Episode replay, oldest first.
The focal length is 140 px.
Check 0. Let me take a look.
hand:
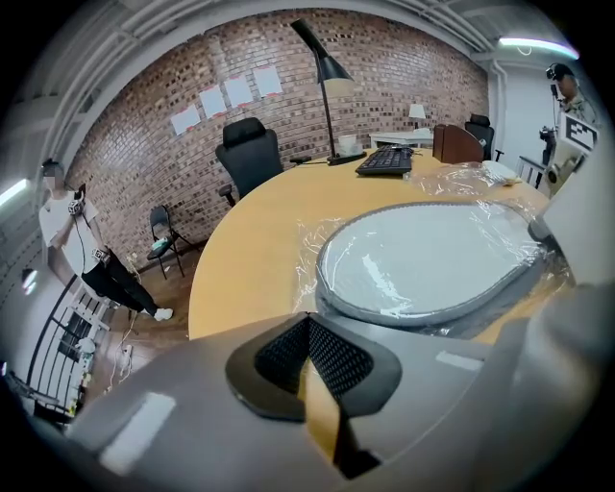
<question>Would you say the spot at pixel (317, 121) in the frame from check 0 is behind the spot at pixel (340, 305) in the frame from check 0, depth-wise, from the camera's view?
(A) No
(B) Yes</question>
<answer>(B)</answer>
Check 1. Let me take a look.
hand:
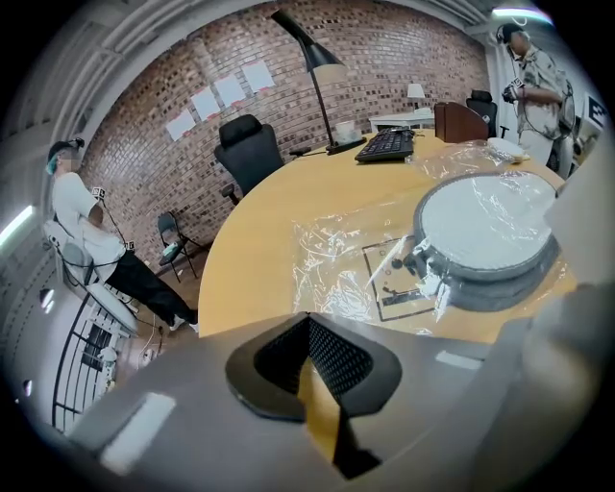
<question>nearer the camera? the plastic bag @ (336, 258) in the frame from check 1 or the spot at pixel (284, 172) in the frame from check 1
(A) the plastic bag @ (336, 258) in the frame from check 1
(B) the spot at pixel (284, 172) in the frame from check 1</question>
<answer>(A)</answer>
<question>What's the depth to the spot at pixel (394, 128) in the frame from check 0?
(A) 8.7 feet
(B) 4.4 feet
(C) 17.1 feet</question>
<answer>(B)</answer>
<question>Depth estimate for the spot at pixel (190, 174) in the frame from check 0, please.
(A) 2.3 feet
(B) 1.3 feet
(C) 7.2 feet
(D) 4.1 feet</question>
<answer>(D)</answer>
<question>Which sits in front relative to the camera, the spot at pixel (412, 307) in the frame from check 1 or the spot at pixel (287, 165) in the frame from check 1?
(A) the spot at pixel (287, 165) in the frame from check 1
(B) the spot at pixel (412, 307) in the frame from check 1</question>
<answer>(B)</answer>
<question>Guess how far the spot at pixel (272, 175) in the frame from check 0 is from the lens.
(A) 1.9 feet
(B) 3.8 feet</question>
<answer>(B)</answer>
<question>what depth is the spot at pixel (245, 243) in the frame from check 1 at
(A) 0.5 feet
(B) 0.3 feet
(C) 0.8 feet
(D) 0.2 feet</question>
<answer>(C)</answer>
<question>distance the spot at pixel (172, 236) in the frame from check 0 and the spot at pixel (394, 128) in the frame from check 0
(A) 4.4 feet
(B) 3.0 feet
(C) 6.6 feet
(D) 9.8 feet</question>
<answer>(D)</answer>
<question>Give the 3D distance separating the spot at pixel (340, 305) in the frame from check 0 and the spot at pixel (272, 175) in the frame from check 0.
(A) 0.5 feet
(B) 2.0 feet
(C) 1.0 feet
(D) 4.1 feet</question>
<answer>(D)</answer>
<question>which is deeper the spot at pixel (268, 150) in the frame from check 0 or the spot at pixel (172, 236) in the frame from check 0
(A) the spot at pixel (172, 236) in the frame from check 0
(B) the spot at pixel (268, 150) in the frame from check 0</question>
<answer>(A)</answer>
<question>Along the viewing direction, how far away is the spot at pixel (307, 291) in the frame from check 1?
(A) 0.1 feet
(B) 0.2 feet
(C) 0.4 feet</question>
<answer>(C)</answer>
